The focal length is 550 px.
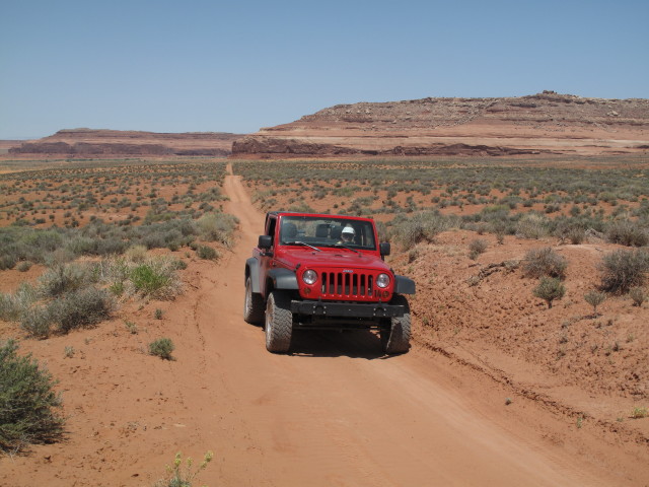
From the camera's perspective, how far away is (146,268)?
10078 millimetres

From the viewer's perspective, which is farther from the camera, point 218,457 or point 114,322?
point 114,322

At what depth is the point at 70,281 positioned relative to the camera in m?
10.0

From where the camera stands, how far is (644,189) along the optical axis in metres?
31.2

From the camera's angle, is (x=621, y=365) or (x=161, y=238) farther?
(x=161, y=238)

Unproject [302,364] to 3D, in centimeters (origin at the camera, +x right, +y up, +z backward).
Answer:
(-30, -164, -744)

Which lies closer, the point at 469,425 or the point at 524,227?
the point at 469,425

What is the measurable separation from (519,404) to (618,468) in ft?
4.89

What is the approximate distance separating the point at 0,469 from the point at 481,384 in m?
5.34

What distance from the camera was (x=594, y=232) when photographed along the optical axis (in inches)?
507

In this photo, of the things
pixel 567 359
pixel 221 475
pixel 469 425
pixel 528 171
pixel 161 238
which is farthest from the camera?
pixel 528 171

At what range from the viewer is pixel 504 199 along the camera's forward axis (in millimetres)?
29062

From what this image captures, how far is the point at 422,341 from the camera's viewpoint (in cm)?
891

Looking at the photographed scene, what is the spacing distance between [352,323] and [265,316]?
6.46ft

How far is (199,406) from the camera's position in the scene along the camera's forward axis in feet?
18.9

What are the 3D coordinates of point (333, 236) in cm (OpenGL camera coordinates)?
(14, 11, -895)

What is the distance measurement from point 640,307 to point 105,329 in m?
7.53

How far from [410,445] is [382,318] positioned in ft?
8.97

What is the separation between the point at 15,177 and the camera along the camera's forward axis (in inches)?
2489

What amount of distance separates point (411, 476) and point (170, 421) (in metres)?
2.31

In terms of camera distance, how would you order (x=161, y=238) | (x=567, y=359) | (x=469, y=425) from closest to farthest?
(x=469, y=425) → (x=567, y=359) → (x=161, y=238)

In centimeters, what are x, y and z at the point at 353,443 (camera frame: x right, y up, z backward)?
(27, -188, -515)

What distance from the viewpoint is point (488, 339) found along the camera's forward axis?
28.0ft
